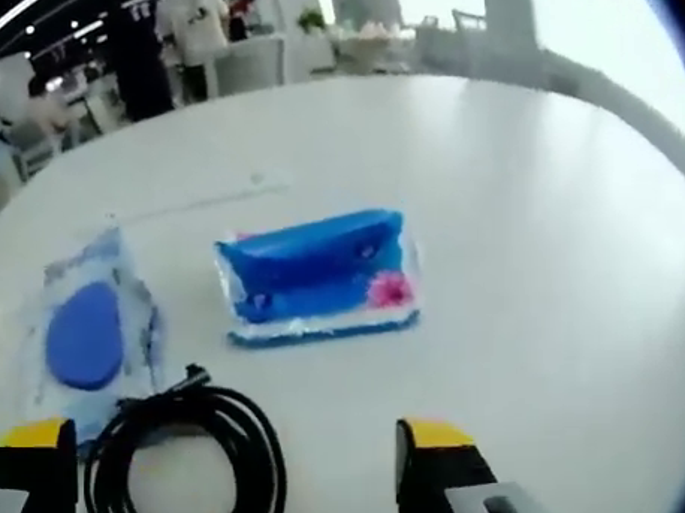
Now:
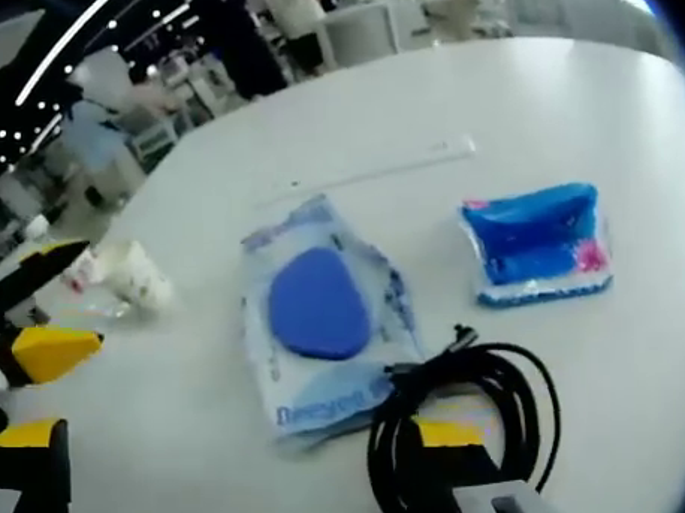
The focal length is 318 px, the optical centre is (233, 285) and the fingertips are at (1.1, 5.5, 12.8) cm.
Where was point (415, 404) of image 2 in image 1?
[133, 440]
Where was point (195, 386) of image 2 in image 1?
out of view
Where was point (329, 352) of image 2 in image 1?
[82, 382]
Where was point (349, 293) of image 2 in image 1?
[112, 327]
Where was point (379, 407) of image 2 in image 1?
[98, 438]
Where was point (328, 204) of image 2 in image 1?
[119, 238]
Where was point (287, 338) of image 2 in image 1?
[54, 367]
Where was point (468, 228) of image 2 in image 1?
[224, 263]
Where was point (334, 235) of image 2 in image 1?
[115, 269]
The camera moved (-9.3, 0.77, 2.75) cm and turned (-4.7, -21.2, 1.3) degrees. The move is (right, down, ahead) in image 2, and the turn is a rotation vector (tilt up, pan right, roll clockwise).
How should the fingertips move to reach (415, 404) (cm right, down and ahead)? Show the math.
In image 1: (133, 440)
Lens distortion: too large to triangulate
Depth ≈ 14.7 cm
Right of the camera ≈ 10.1 cm
Down from the camera ≈ 6.7 cm
From the fingertips = (right, down, depth) - fingertips = (10.1, 6.7, 14.7) - (1.1, 5.5, 12.8) = (9.0, 1.2, 1.9) cm
Would the fingertips close on that exact spot? no
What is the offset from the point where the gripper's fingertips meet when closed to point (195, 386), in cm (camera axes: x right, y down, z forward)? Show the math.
In image 1: out of view, so can't triangulate
Depth ≈ 26.5 cm
Right of the camera ≈ -3.3 cm
Down from the camera ≈ 8.8 cm
From the fingertips = (right, down, depth) - fingertips = (-3.3, 8.8, 26.5) - (1.1, 5.5, 12.8) = (-4.4, 3.3, 13.7) cm
Would the fingertips close on that exact spot? no
